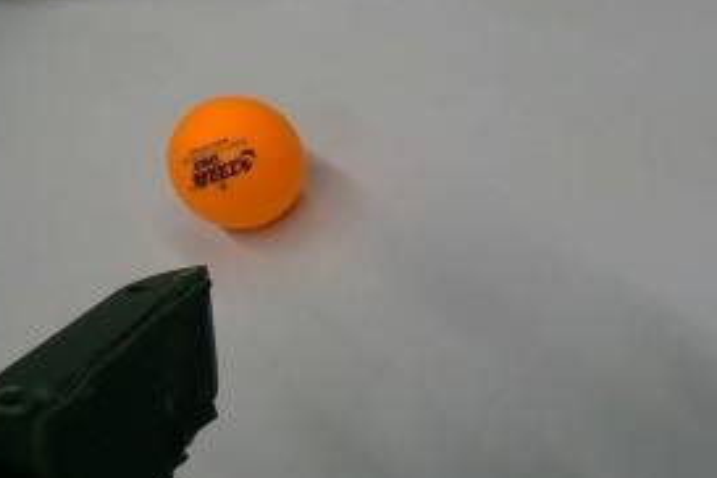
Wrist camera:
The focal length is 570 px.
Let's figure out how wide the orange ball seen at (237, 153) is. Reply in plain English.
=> 3.7 cm, roughly.
